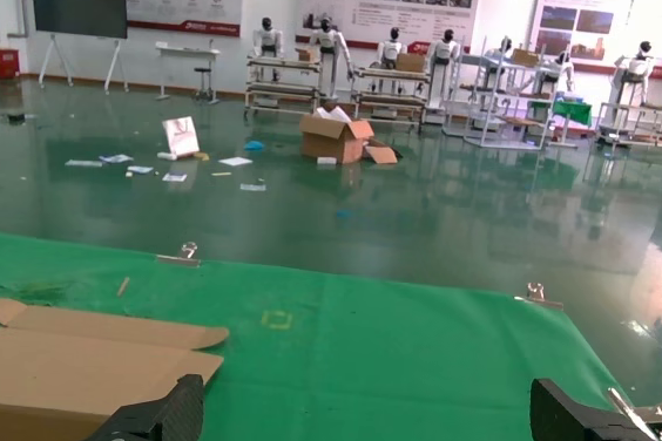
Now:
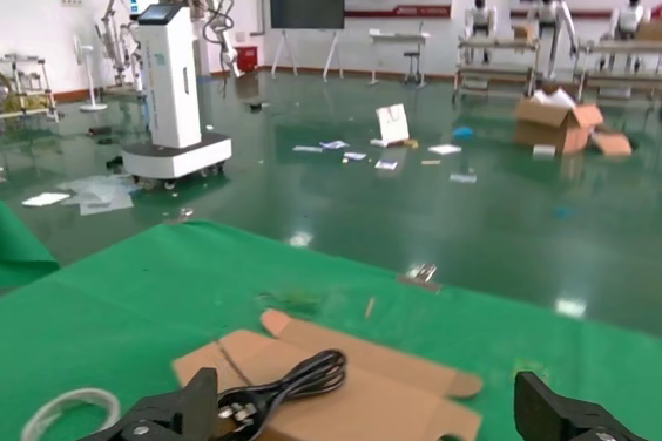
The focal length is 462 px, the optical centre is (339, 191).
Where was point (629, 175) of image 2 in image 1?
[398, 182]
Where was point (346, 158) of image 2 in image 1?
[130, 172]
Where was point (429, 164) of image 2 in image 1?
[219, 176]
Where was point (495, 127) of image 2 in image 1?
[285, 141]
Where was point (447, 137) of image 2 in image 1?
[240, 151]
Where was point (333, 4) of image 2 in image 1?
[114, 11]
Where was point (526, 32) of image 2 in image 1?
[309, 55]
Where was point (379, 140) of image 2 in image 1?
[168, 153]
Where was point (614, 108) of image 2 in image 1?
[385, 127]
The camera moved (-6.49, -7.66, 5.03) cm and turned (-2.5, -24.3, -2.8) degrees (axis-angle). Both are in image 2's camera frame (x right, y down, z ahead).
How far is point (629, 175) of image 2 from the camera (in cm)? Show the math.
In image 1: (398, 182)
Lens distortion: small
Corrected for the turn = (398, 182) rotated by (2.5, 24.3, 2.8) degrees = (624, 167)
Parallax in y = 167 - 175 = -8 px, too small to triangulate
Depth by eye ~ 365.6 cm
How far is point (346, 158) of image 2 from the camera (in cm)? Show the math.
In image 1: (130, 172)
Lens distortion: small
Corrected for the turn = (130, 172) rotated by (2.5, 24.3, 2.8) degrees = (340, 149)
Parallax in y = 149 - 158 = -9 px, too small to triangulate
Depth by eye ~ 395.6 cm
